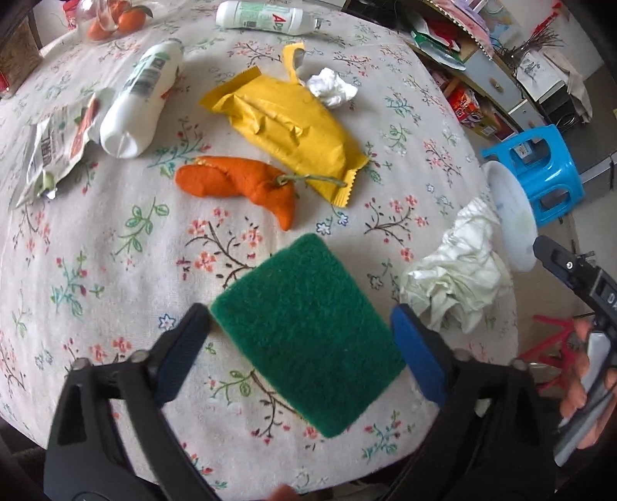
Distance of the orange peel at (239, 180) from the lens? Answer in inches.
4.8 in
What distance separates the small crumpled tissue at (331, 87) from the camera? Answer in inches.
6.0 in
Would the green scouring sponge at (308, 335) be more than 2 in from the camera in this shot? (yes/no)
Yes
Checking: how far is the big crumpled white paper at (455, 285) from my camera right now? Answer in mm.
129 mm
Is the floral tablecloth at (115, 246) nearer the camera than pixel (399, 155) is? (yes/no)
Yes
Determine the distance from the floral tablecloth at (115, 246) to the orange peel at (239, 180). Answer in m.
0.082 m
